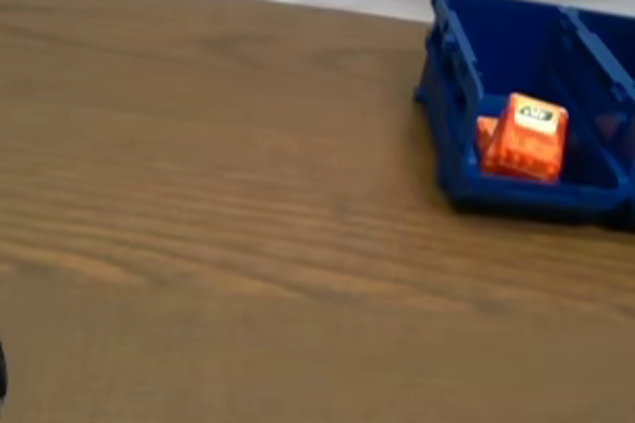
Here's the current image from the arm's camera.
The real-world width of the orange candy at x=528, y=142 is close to 4.2 centimetres.
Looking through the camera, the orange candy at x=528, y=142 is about 39.0 centimetres away.
